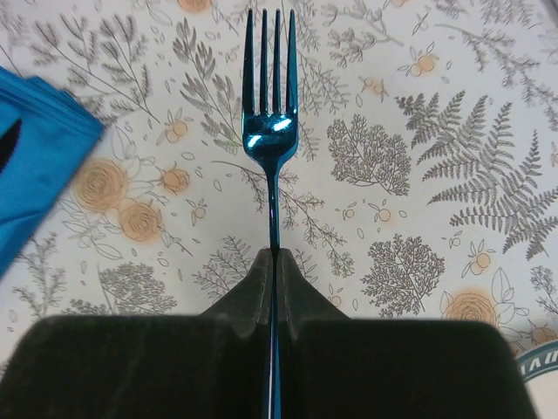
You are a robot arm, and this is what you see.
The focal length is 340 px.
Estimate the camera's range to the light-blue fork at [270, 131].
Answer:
14.2 centimetres
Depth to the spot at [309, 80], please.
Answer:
25.7 centimetres
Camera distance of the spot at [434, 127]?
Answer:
25.8 centimetres
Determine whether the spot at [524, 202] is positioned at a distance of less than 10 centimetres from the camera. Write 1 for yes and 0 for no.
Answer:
0
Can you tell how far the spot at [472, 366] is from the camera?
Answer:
3.1 centimetres
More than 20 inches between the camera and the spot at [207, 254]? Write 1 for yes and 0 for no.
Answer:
0
